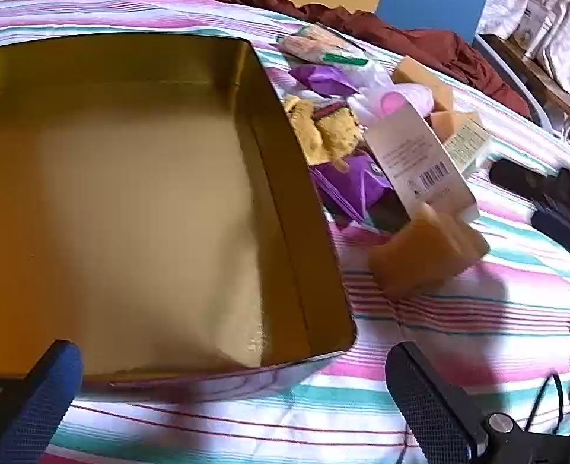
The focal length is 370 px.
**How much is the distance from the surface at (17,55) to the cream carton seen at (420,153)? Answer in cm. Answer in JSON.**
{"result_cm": 33.9}

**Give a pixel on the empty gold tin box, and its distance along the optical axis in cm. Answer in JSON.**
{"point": [94, 201], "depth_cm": 21.3}

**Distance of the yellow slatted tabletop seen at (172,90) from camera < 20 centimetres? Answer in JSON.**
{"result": null}

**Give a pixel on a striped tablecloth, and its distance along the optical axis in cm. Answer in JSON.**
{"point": [236, 462], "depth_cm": 15.4}

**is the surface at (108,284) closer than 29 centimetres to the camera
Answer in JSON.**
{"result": true}

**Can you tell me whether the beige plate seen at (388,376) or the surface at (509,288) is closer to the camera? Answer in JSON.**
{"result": null}

